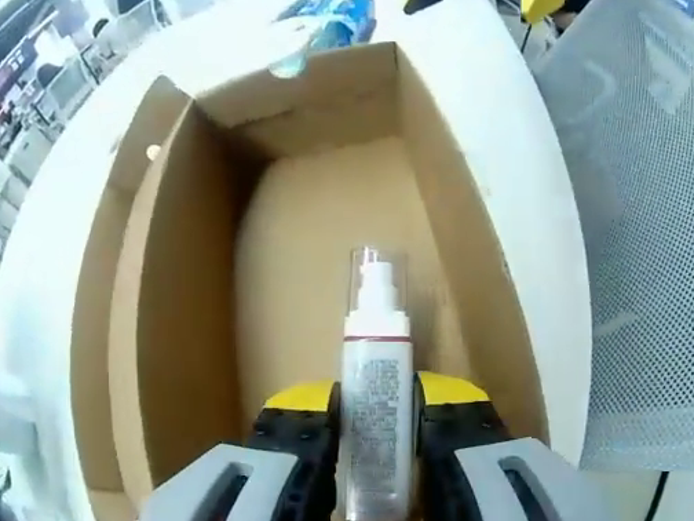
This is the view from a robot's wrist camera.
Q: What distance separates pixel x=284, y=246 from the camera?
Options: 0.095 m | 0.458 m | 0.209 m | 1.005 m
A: 0.209 m
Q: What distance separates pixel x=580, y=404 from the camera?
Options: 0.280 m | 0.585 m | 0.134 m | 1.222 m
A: 0.134 m
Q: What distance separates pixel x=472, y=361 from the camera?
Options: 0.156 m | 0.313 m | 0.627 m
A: 0.156 m
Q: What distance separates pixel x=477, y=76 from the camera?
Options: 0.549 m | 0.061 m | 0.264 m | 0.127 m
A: 0.264 m
